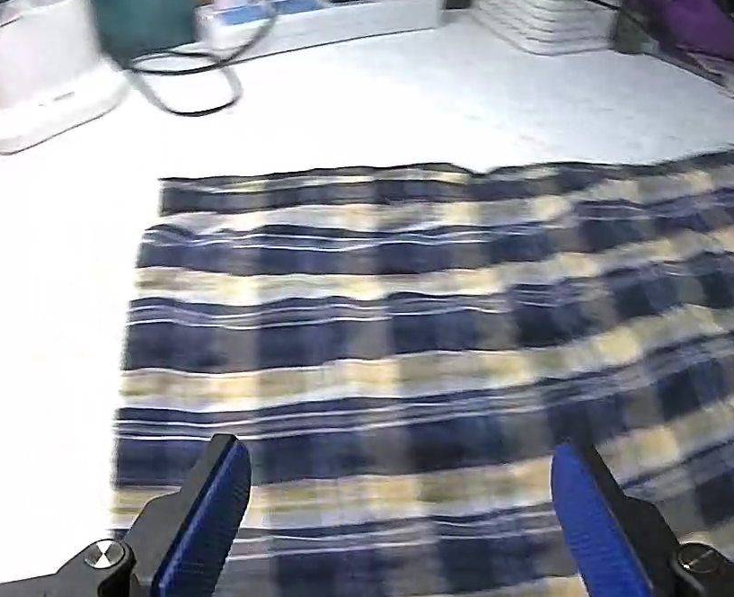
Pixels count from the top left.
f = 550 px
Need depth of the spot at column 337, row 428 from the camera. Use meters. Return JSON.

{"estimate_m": 0.176}

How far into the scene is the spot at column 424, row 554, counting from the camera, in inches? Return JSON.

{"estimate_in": 5.9}

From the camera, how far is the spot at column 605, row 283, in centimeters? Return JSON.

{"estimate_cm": 21.4}

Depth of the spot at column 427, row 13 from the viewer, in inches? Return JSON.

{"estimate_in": 15.8}

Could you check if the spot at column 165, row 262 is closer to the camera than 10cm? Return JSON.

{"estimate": false}

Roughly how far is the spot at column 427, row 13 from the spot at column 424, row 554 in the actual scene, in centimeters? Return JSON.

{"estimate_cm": 39.9}

